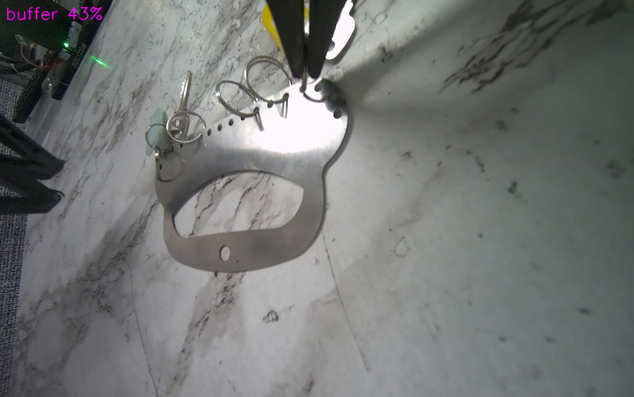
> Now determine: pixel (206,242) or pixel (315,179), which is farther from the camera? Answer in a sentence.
Checking pixel (206,242) against pixel (315,179), the farther from the camera turns out to be pixel (206,242).
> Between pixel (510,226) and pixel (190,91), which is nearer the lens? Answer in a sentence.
Measured from the camera, the closer of pixel (190,91) and pixel (510,226) is pixel (510,226).
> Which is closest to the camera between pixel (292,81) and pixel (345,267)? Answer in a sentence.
Of pixel (292,81) and pixel (345,267), nearest the camera position is pixel (345,267).
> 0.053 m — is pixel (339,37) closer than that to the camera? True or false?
False.
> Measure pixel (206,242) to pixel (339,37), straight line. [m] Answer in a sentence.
The direct distance between pixel (206,242) and pixel (339,37) works out to 0.124 m.
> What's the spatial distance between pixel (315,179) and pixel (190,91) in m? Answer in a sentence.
Taking depth into account, pixel (315,179) and pixel (190,91) are 0.130 m apart.
